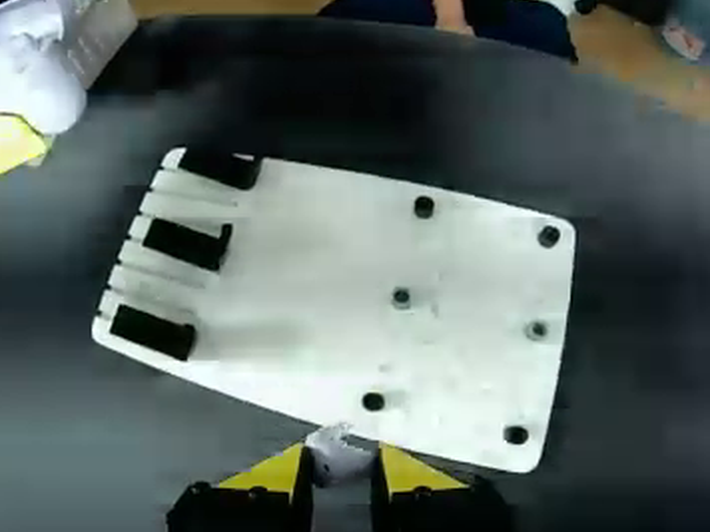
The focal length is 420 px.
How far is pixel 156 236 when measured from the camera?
24.7 cm

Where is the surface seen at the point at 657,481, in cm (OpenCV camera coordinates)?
(19.3, 13.2, 19.1)

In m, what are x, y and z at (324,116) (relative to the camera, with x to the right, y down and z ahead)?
(-0.023, -0.114, 0.308)

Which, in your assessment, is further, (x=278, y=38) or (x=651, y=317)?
(x=278, y=38)

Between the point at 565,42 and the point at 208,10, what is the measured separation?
1.581m

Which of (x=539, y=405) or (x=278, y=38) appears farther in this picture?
(x=278, y=38)

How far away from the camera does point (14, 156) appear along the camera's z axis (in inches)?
4.50

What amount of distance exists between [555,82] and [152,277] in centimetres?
34.9

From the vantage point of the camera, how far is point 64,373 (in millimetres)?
251

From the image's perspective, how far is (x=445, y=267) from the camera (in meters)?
0.247

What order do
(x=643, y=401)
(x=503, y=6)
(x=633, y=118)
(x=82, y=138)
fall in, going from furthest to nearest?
1. (x=503, y=6)
2. (x=82, y=138)
3. (x=633, y=118)
4. (x=643, y=401)

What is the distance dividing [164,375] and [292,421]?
0.295 ft

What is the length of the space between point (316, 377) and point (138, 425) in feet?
0.412

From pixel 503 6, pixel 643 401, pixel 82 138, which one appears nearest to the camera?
pixel 643 401

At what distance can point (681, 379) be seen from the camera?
0.212 metres

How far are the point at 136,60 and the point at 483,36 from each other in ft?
2.239

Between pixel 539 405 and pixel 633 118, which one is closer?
pixel 539 405

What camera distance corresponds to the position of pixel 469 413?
21.5cm

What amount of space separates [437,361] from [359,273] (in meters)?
0.068

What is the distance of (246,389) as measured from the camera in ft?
0.761

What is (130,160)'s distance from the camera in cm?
31.5

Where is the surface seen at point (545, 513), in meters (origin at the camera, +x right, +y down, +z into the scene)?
(0.111, 0.141, 0.196)

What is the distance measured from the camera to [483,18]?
74.6 cm
